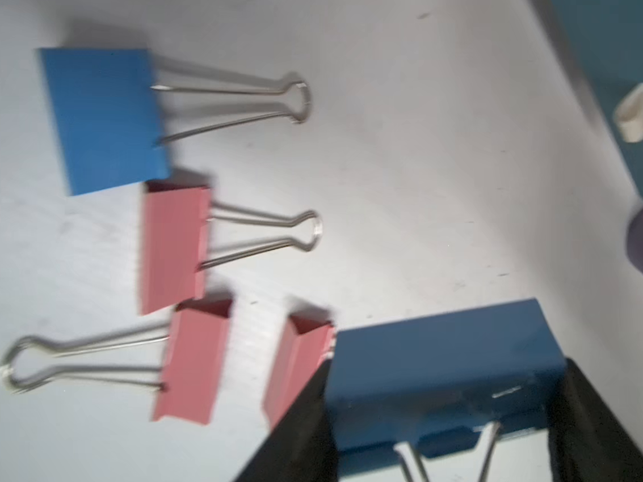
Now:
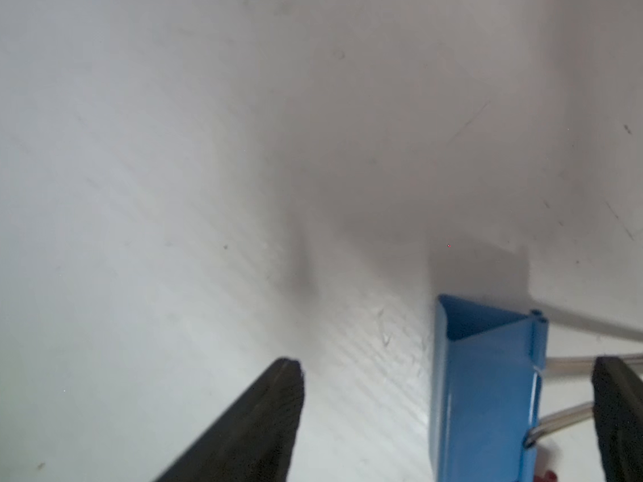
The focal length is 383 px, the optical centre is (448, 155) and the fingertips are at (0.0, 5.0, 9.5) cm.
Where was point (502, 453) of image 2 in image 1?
[132, 149]
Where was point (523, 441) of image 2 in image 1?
[156, 142]
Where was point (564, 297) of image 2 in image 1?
[187, 54]
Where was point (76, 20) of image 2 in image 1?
out of view
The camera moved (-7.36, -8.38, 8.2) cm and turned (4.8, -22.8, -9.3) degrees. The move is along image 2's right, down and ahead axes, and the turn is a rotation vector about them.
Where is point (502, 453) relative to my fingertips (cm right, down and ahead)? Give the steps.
Match in image 1: (132, 149)
Lens distortion: small
Without the rotation = (132, 149) rotated by (-4.8, 22.8, 9.3) degrees = (334, 149)
Shift in y = 149 - 453 = -304 px
Pixels from centre = 149 - 155 = -6 px
Depth = (focal length * move down - pixels from centre * move ahead) / shift = (383 * (-8.38) - (-6) * 8.2) / (-304) = (-3209.54 - (-49.2)) / (-304) = -3160.34 / (-304) = 10.4 cm
Right of the camera ≈ 1.5 cm
Down from the camera ≈ 7.6 cm
From the fingertips = (right, down, depth) - fingertips = (1.5, 7.6, 10.4) - (0.0, 5.0, 9.5) = (1.5, 2.6, 0.9) cm
Would the fingertips close on that exact spot? no
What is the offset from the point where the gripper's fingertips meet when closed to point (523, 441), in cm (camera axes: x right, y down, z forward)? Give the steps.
Match in image 1: (156, 142)
Lens distortion: small
Without the rotation = (156, 142) rotated by (-4.8, 22.8, 9.3) degrees = (351, 146)
Shift in y = 146 - 441 = -295 px
Pixels from centre = 146 - 155 = -9 px
Depth = (focal length * move down - pixels from centre * move ahead) / shift = (383 * (-8.38) - (-9) * 8.2) / (-295) = (-3209.54 - (-73.8)) / (-295) = -3135.74 / (-295) = 10.6 cm
Right of the camera ≈ 2.1 cm
Down from the camera ≈ 7.4 cm
From the fingertips = (right, down, depth) - fingertips = (2.1, 7.4, 10.6) - (0.0, 5.0, 9.5) = (2.1, 2.4, 1.1) cm
Would the fingertips close on that exact spot? no
